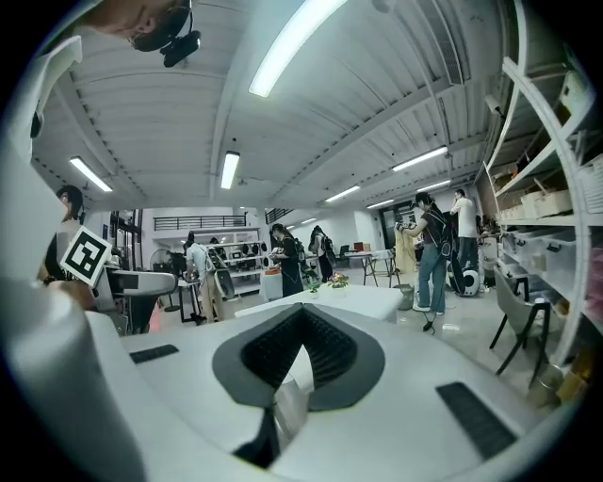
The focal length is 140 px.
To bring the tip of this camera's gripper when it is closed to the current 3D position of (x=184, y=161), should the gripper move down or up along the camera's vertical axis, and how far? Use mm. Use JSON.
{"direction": "up", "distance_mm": 1453}

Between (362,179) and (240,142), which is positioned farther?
(362,179)

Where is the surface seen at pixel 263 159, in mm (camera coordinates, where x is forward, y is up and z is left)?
(2569, 1534, 804)

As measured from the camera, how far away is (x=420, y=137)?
2.004 meters

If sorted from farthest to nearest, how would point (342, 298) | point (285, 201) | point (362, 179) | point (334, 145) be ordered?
point (285, 201)
point (362, 179)
point (334, 145)
point (342, 298)

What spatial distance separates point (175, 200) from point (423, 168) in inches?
287.71

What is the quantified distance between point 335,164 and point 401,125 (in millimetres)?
1613

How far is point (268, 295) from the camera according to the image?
8.492ft

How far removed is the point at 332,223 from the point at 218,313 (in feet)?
15.633

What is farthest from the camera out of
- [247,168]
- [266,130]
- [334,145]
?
[247,168]

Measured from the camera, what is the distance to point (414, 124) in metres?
1.698

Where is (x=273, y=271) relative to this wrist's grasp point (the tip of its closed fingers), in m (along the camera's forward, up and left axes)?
(2.794, -0.676, 0.625)

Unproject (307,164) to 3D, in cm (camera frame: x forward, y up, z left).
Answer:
(297.8, 162.1, -8.2)

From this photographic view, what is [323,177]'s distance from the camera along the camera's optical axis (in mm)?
3719

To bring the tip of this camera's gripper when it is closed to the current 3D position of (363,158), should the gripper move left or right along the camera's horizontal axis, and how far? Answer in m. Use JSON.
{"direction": "right", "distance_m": 1.362}

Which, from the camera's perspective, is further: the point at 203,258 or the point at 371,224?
the point at 371,224

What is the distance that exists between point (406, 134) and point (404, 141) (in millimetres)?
253

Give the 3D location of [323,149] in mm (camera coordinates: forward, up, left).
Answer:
(2487, 1693, -380)

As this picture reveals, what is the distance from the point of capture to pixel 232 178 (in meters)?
2.362

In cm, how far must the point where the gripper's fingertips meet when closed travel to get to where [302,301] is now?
76.6

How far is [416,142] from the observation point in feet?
7.100

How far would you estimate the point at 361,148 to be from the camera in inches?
98.41

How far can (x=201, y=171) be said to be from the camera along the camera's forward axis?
2.465m

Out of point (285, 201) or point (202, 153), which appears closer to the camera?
point (202, 153)

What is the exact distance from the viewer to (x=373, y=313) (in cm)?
53.9

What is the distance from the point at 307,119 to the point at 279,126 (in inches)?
16.99

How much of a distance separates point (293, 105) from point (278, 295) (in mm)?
3102
